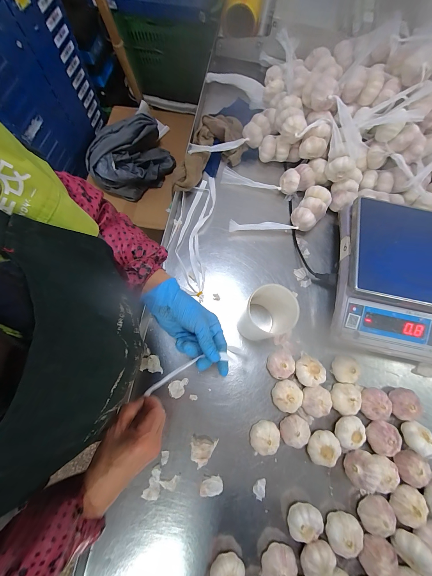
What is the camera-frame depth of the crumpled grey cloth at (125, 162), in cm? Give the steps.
Opposite edges: (86, 169), (163, 135)
True size across the line of sight: about 29.8 cm
Size in the image = sqrt((163 - 86)^2 + (169 - 135)^2) = 84 px
Focal length: about 240 px
Distance = focal length * true size / size in the image = 240 * 29.8 / 84 = 85.1 cm
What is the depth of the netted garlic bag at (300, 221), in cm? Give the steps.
Opposite edges: (230, 232), (329, 191)
True size across the line of sight: about 25.3 cm
Size in the image = sqrt((329 - 230)^2 + (232 - 191)^2) = 107 px
Distance = focal length * true size / size in the image = 240 * 25.3 / 107 = 56.7 cm
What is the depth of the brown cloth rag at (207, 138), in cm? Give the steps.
Opposite edges: (226, 115), (187, 192)
True size across the line of sight: about 21.6 cm
Size in the image = sqrt((226 - 187)^2 + (192 - 115)^2) = 86 px
Distance = focal length * true size / size in the image = 240 * 21.6 / 86 = 60.3 cm
